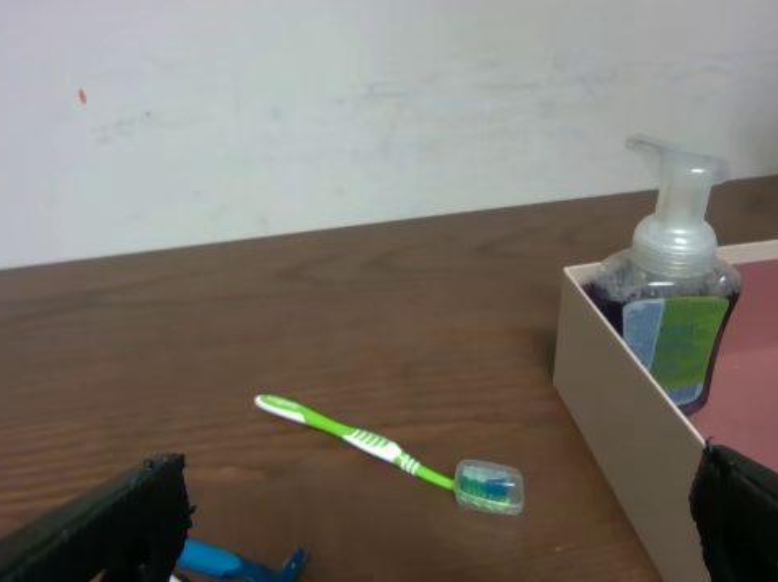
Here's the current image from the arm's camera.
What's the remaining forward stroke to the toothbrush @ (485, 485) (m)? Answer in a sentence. The fingertips would come level with the toothbrush @ (485, 485) after a forward move of 0.134 m.
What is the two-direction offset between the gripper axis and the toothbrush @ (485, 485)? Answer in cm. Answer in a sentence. The in-plane displacement from the gripper axis to the toothbrush @ (485, 485) amounts to 3.0 cm to the right and 14.2 cm down.
